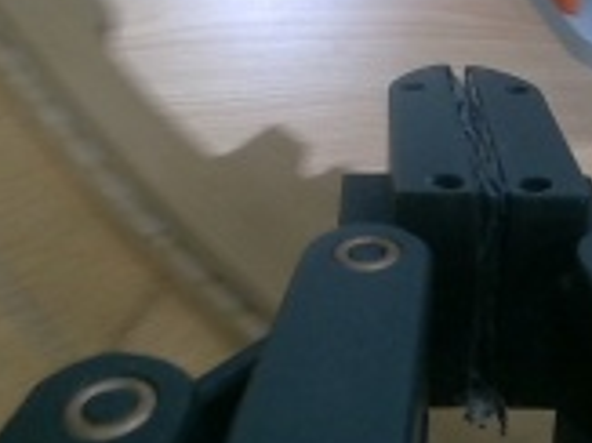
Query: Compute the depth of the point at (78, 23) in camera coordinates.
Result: roughly 176 mm
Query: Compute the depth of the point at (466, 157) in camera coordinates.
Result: roughly 90 mm
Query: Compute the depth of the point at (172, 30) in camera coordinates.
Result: roughly 328 mm
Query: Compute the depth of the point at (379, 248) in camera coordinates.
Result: roughly 80 mm
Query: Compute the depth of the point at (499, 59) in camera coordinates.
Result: roughly 340 mm
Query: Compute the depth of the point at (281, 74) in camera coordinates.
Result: roughly 318 mm
